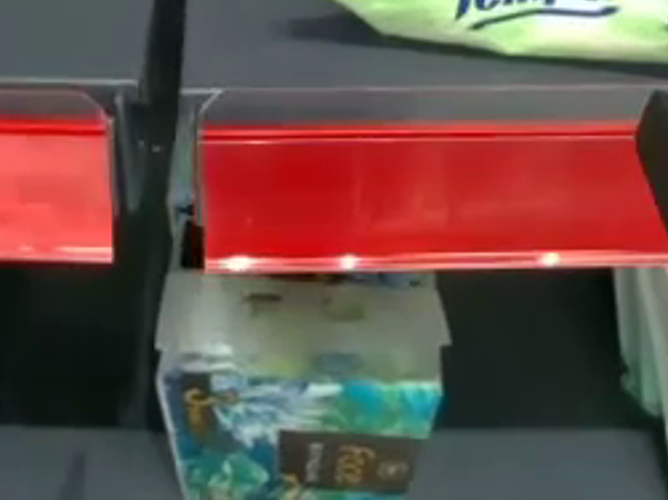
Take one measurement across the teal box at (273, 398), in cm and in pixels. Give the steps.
True size ≈ 13.4 cm
Edges: (161, 398), (440, 398)
Size in pixels = 440 − 161 = 279 px
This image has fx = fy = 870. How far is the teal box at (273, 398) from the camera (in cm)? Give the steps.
Distance from the camera = focal length × true size / size in pixels = 870 × 13.4 / 279 = 41.8 cm
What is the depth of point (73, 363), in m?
0.62
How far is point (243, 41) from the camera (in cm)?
23.2
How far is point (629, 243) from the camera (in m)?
0.22
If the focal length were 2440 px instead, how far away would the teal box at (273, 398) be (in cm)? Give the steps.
Distance from the camera = focal length × true size / size in pixels = 2440 × 13.4 / 279 = 117.2 cm
